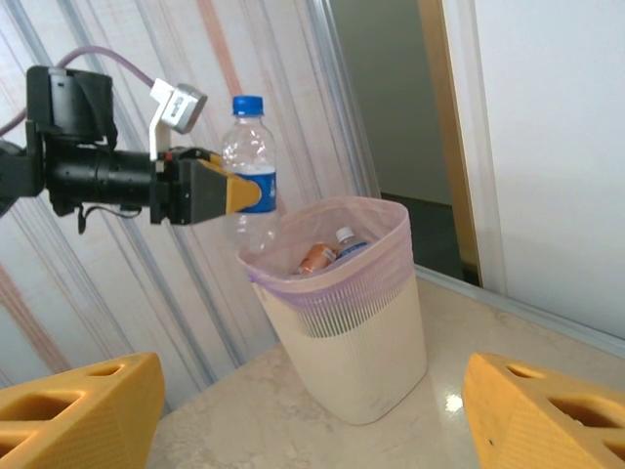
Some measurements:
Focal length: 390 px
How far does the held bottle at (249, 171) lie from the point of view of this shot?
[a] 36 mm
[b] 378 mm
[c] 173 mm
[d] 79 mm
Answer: b
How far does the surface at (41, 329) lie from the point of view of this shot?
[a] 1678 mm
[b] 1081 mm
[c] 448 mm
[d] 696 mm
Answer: d
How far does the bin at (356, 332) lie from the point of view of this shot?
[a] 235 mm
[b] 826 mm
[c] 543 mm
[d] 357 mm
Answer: c
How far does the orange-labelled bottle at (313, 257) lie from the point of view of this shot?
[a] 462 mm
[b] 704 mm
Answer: b
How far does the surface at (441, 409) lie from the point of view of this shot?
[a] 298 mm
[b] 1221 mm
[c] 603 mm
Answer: c
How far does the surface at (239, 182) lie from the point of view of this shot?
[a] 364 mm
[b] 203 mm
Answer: a
